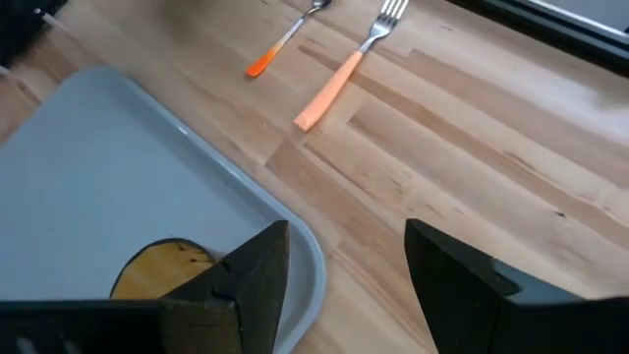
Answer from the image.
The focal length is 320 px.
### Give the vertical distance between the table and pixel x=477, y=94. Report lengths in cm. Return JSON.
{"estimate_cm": 0.0}

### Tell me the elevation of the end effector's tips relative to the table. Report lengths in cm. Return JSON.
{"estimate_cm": 20.3}

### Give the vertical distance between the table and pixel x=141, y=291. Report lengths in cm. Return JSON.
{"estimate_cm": 10.9}

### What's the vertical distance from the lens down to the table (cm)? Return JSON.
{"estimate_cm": 31.2}

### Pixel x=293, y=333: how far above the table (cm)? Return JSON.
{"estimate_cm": 2.0}

